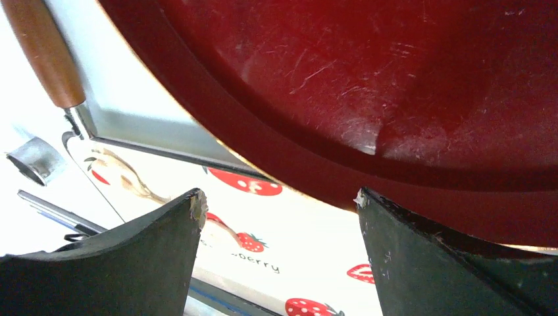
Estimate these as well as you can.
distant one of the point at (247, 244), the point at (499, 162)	The point at (247, 244)
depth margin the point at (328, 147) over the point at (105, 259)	0.10 m
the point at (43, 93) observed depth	0.28 m
